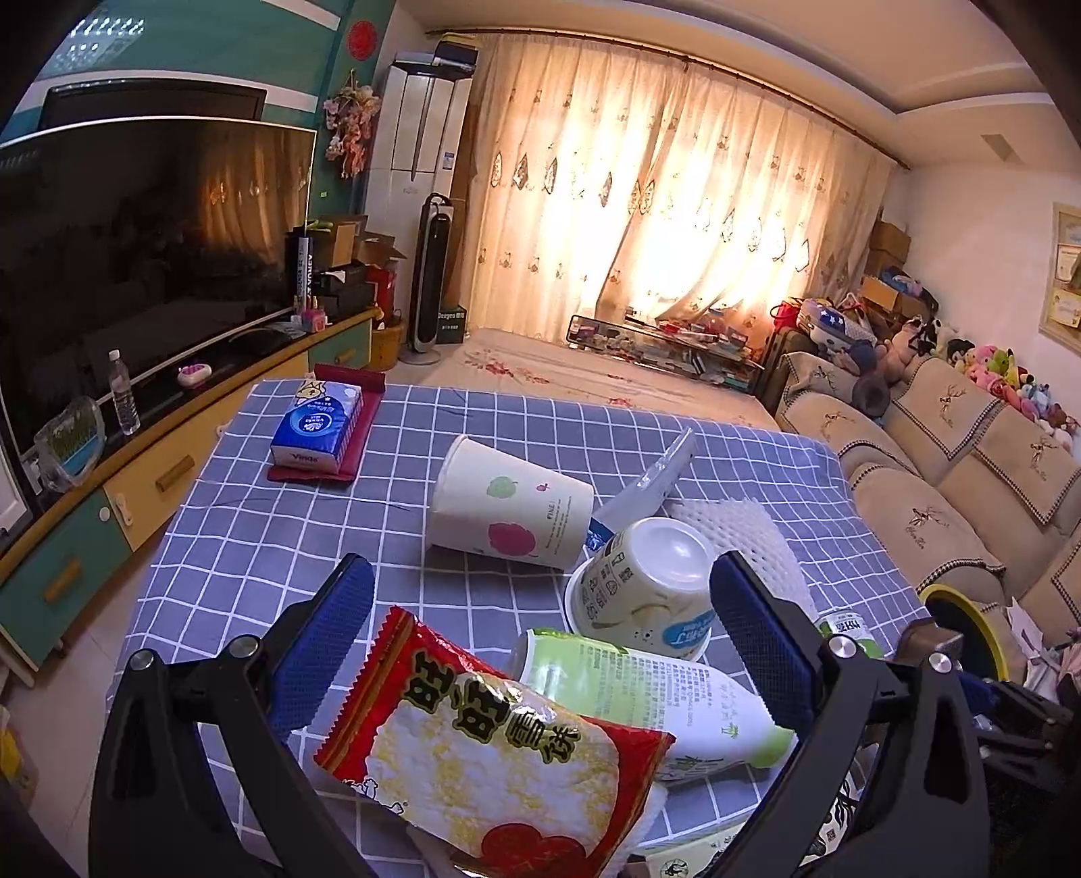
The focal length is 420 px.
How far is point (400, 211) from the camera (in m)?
1.993
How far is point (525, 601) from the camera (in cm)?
22.4
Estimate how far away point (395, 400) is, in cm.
34.8
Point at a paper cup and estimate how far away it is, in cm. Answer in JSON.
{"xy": [497, 504], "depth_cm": 21.4}
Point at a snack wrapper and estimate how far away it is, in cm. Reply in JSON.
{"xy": [534, 787], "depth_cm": 9.5}
